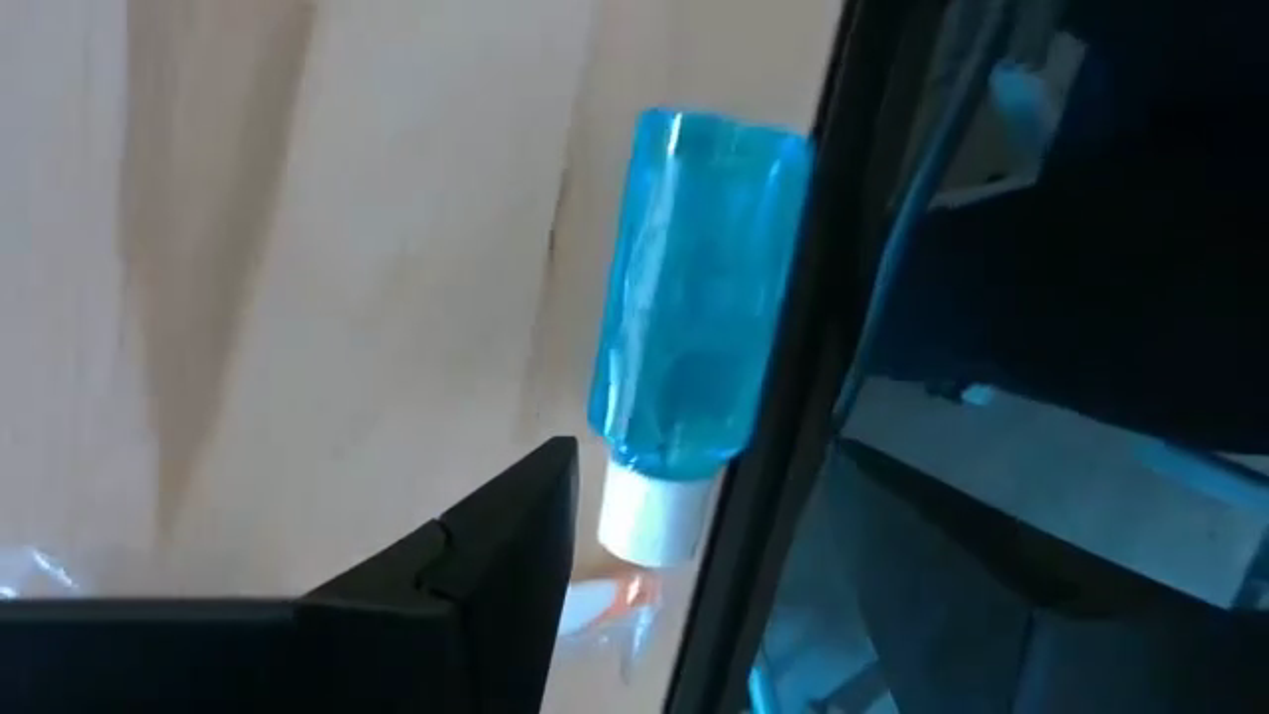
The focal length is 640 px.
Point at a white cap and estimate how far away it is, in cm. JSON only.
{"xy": [655, 512], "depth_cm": 13.7}
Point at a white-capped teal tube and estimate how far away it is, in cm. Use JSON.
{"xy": [720, 169], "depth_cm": 12.0}
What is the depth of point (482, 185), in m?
0.129
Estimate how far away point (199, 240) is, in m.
0.124
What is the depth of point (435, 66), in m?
0.123
